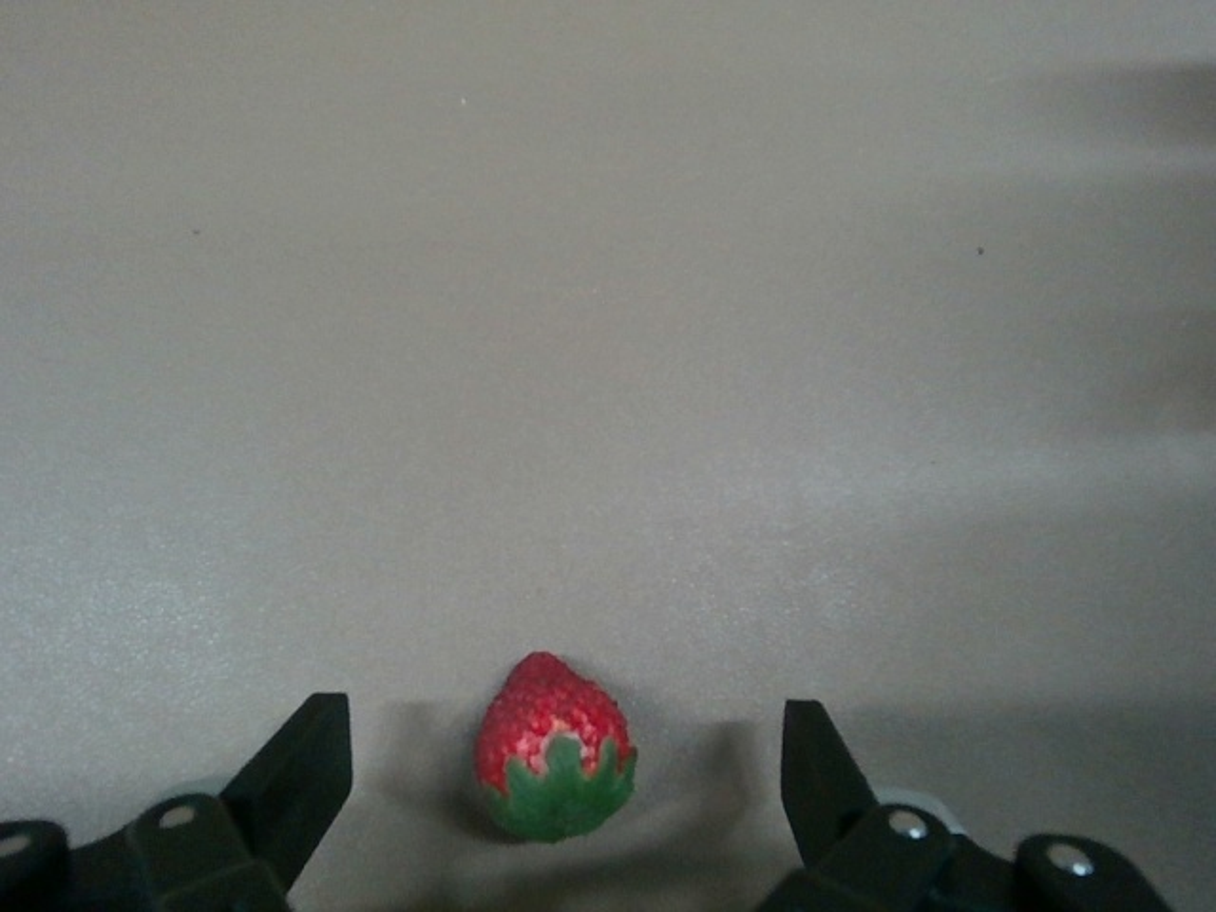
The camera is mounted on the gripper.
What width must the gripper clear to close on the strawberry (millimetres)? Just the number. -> 31
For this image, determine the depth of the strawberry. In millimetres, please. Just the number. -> 135
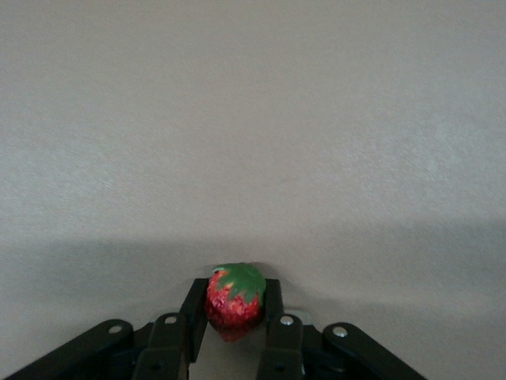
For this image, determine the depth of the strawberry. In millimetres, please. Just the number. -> 131
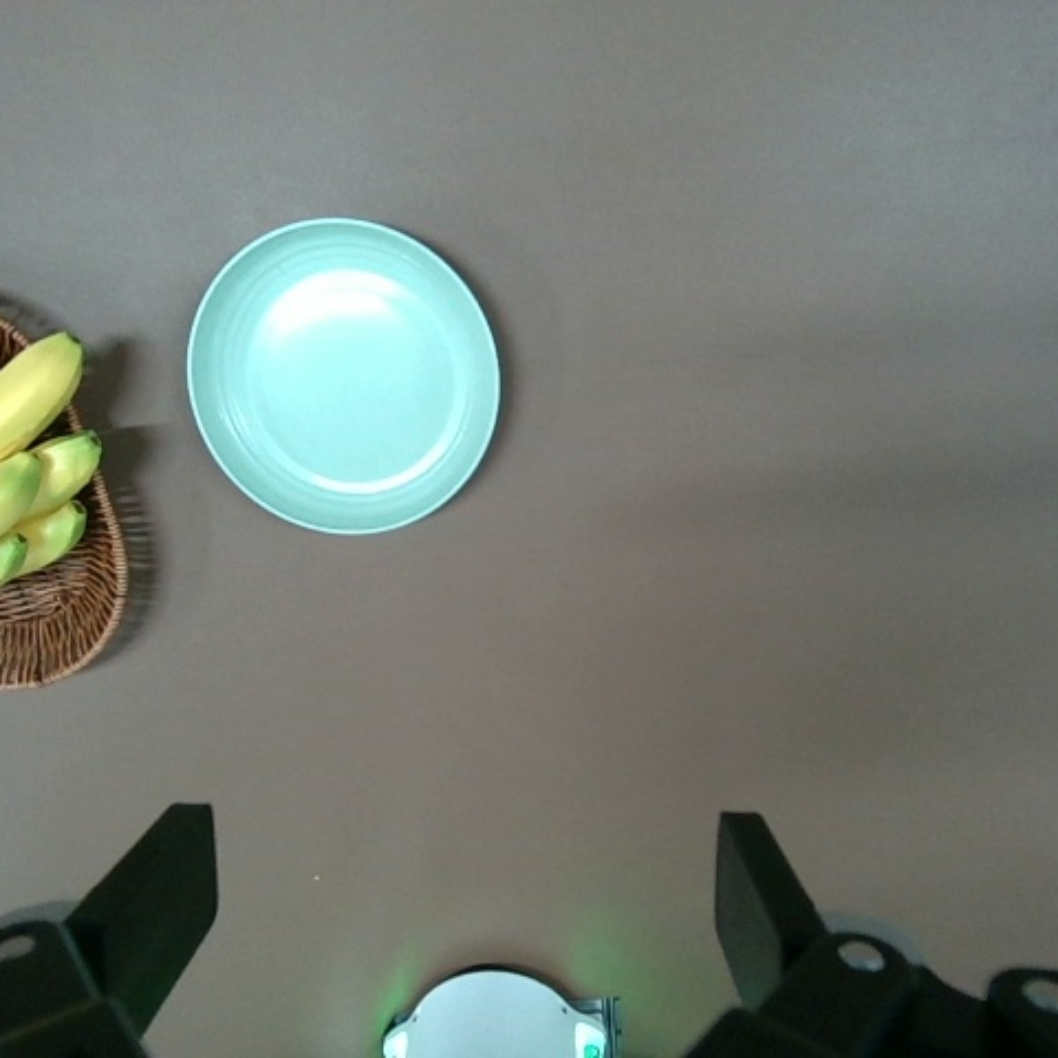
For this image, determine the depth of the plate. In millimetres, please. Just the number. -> 556
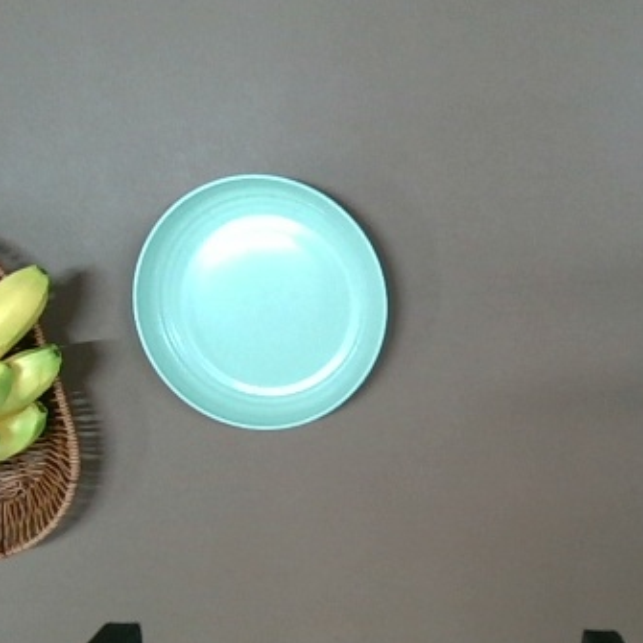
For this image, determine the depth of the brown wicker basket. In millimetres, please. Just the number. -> 641
